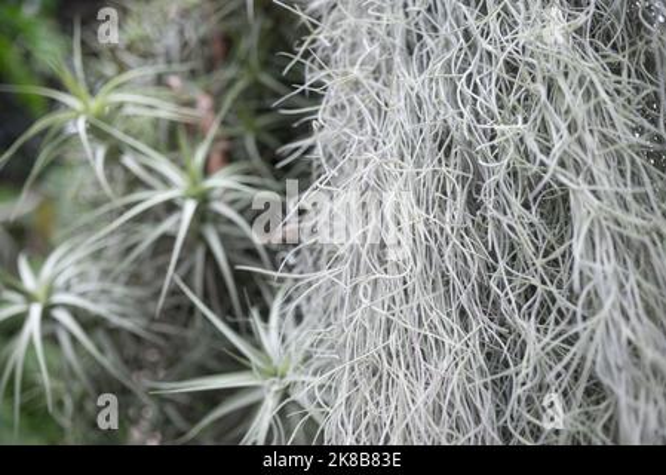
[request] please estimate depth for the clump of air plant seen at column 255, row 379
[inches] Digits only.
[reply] 36.4
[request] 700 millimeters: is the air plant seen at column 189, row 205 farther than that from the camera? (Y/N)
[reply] Y.
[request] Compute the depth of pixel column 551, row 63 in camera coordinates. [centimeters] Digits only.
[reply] 81.4
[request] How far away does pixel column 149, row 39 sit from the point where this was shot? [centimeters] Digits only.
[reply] 115.3
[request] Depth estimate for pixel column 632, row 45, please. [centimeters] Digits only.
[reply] 85.3
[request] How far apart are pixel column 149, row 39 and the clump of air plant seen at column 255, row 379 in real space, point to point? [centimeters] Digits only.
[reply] 42.1
